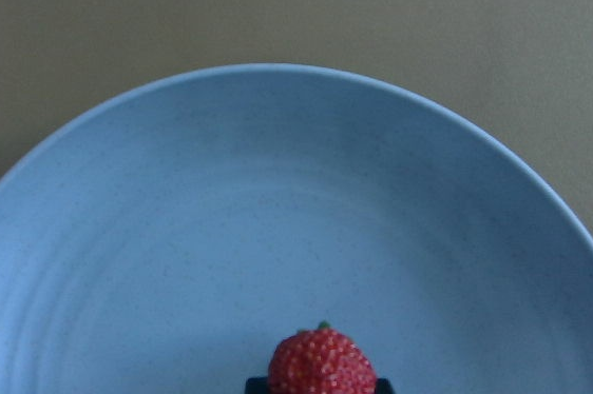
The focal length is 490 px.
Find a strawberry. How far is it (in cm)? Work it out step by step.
Location: (318, 361)
Endpoints: (272, 358), (366, 358)
Size in the image = 366 - 272 = 94 px
Real size ≈ 2.5 cm
Depth = focal length · real size / size in the image = 490 · 2.5 / 94 = 13.0 cm
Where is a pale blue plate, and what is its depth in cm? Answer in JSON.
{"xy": [224, 209], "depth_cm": 17.2}
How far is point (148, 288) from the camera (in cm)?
17.1
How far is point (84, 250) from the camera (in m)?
0.170
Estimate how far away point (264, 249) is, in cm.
17.0
